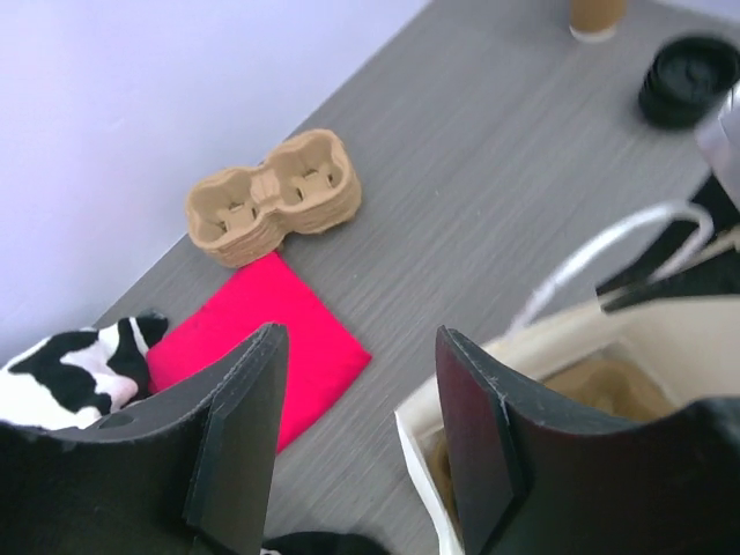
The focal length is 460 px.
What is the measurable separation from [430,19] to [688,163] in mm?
455

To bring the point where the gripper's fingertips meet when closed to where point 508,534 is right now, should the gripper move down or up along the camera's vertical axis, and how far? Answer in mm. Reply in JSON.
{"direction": "down", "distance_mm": 27}

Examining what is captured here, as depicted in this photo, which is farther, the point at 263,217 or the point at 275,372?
the point at 263,217

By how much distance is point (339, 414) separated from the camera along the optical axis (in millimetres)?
515

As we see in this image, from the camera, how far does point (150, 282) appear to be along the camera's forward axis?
668 millimetres

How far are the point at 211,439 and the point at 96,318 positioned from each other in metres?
0.704

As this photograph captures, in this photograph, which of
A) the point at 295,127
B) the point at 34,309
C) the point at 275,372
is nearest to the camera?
the point at 275,372

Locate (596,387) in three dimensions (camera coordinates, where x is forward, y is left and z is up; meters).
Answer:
(0.435, -0.217, -0.104)

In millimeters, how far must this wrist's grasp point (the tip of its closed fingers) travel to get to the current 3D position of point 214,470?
76

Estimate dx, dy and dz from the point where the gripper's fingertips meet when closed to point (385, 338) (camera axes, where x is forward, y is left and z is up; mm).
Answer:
(389, -20, -51)

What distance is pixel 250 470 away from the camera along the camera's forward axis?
103 mm

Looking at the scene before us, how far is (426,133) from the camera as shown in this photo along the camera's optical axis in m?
0.646

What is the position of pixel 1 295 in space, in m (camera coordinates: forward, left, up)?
(0.552, 0.455, -0.019)

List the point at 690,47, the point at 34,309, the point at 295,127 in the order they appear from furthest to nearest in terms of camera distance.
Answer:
the point at 295,127, the point at 34,309, the point at 690,47

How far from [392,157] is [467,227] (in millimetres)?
160

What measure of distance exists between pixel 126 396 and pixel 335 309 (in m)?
0.256

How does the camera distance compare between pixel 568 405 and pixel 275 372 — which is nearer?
pixel 568 405

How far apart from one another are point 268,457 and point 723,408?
0.360 ft

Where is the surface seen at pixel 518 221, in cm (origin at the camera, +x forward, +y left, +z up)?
(55.3, -18.0, 7.1)

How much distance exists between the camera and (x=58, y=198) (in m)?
0.532

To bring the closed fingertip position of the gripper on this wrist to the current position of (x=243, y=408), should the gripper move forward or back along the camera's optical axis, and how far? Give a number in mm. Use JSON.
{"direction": "back", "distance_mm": 53}

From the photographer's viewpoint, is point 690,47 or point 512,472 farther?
point 690,47

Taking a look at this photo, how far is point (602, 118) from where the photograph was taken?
580 mm

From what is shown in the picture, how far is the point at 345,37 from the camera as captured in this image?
2.239ft

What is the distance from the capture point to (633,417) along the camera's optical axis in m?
0.412

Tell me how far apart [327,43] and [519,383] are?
690 mm

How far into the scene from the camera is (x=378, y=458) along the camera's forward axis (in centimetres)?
48.5
